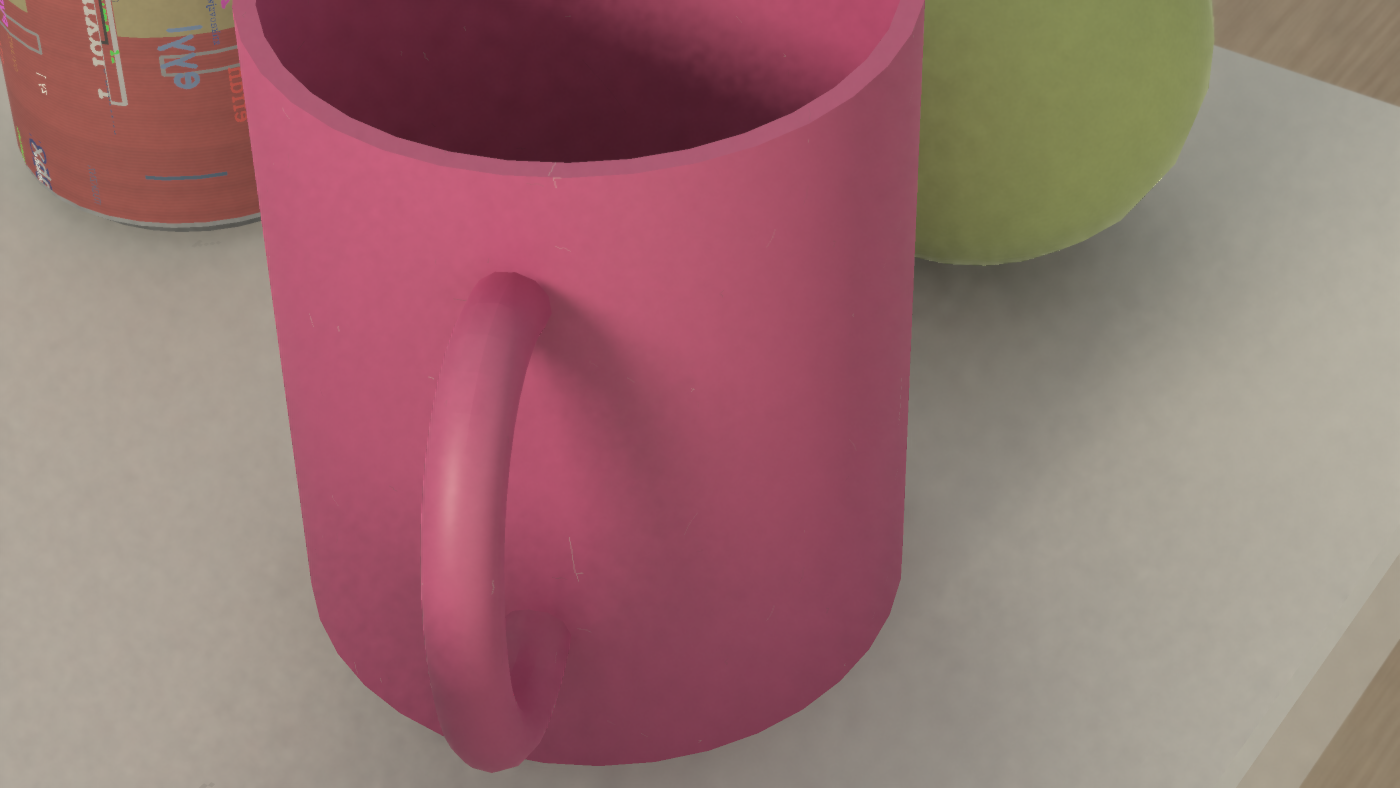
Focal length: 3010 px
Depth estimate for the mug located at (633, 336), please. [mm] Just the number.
373
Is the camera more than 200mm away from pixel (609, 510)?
Yes.
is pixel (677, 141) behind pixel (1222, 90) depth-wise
No.
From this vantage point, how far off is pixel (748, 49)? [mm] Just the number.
441
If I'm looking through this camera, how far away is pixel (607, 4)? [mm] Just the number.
443
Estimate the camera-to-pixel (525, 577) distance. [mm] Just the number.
400
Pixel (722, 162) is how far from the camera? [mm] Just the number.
360
